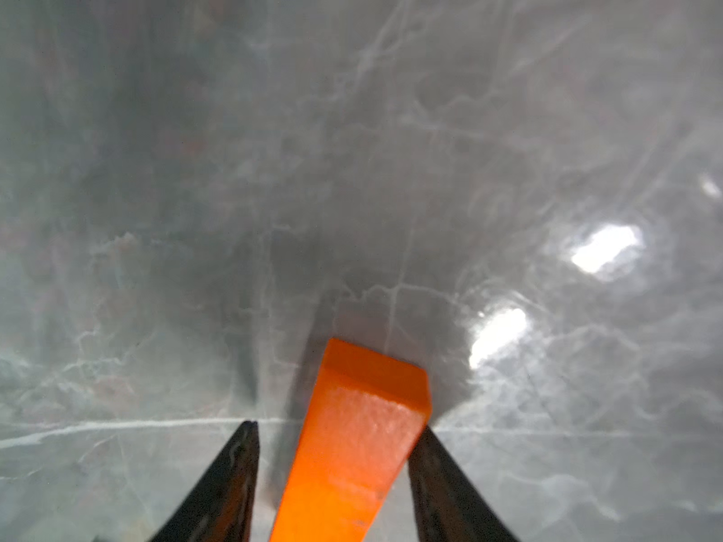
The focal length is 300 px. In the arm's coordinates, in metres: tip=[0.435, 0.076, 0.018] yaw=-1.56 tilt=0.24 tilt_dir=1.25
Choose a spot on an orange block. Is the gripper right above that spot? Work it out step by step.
Orange block: at (349, 446)
Where the gripper would land: (320, 439)
Error right in the picture ≈ 0.009 m
Error up in the picture ≈ 0.010 m, after correcting for the viewing angle (in raw pixels, the point is below the landing spot)
Picture right, in the arm's axes = (cos(yaw), sin(yaw)) = (cos(-1.56), sin(-1.56)) = (0.011, -1.000)
Picture up, in the arm's axes = (-sin(yaw), cos(yaw)) = (1.000, 0.011)
Move = error right * picture right + error up * picture up = 0.009 * (0.011, -1.000) + 0.010 * (1.000, 0.011) = (0.010, -0.009) m
Target = tip + move = (0.435, 0.076) + (0.010, -0.009) = (0.445, 0.067) m
Length of the move = sqrt(0.010^2 + (-0.009)^2) = 0.013 m
Lined up (within 0.02 m)? 0.013 < 0.02, so yes
